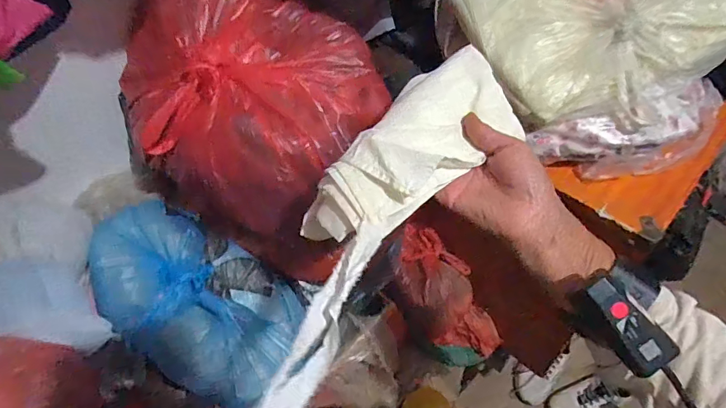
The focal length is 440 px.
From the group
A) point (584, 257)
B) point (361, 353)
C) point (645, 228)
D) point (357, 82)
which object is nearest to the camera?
point (584, 257)

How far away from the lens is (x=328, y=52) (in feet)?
1.719

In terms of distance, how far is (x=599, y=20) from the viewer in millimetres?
480

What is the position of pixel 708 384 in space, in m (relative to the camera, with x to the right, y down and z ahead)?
(0.240, 0.125, 0.308)

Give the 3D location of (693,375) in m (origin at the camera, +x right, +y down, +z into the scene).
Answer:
(0.231, 0.121, 0.311)

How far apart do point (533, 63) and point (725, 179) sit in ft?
4.418

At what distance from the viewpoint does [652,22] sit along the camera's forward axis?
0.478 m

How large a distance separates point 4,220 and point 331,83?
0.411 meters

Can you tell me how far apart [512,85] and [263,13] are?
298mm

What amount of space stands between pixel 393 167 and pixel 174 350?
348mm

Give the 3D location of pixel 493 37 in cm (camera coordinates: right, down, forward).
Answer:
(14.5, -18.5, 49.5)

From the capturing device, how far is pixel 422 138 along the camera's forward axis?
395mm

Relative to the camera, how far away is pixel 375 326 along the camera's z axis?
2.255 ft

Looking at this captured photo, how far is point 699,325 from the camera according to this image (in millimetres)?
323

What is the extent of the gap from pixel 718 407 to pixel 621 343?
7.7cm

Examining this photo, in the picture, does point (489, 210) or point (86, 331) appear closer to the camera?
point (489, 210)

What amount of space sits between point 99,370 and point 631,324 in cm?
53.3

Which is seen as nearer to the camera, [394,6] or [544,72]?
[544,72]

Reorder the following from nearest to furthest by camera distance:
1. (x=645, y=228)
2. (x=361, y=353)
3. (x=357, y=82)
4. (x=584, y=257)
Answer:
(x=584, y=257), (x=645, y=228), (x=357, y=82), (x=361, y=353)

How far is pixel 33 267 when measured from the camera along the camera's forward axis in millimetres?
479

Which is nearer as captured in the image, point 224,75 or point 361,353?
point 224,75

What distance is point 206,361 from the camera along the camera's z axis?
52.3cm

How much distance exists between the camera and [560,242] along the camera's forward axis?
1.176 feet
